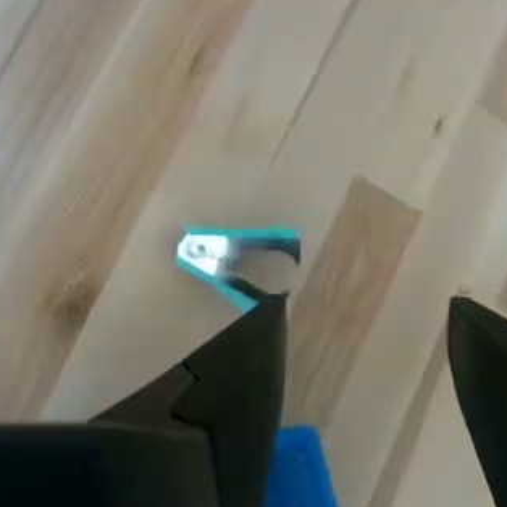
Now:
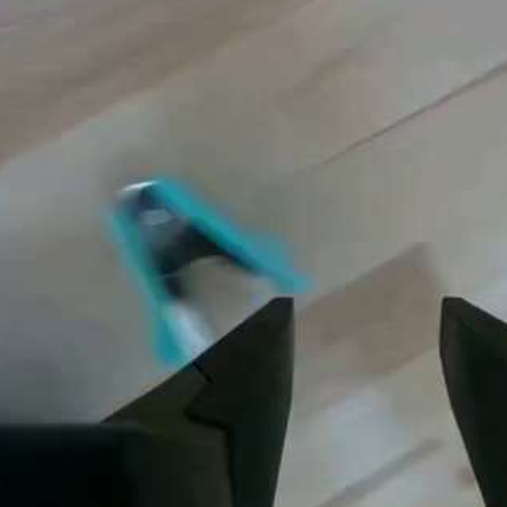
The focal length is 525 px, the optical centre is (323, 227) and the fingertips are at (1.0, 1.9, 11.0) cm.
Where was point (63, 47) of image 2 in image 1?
[103, 195]
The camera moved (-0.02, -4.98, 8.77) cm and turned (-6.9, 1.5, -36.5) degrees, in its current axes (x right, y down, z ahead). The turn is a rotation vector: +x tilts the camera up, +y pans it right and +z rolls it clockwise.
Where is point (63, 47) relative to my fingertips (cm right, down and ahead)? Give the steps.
Match in image 1: (103, 195)
Lens distortion: small
Corrected for the turn = (103, 195) rotated by (6.9, -1.5, 36.5) degrees = (166, -1)
Shift in x = 166 - 63 = 103 px
Pixels from centre = 166 - 323 = -157 px
Depth = (focal length × move right - pixels from centre × move ahead) / shift = (525 × (-0.02) - (-157) × 8.77) / 103 = (-10.5 - (-1376.89)) / 103 = 1366.39 / 103 = 13.3 cm
Right of the camera = (x - centre x) × depth / focal length = (63 - 323) × 13.3 / 525 = -6.6 cm
Down from the camera = (y - centre y) × depth / focal length = (47 - 227) × 13.3 / 525 = -4.6 cm
From the fingertips = (right, down, depth) - fingertips = (-6.6, -4.6, 13.3) - (1.0, 1.9, 11.0) = (-7.6, -6.5, 2.3) cm
Would the fingertips close on that exact spot? no
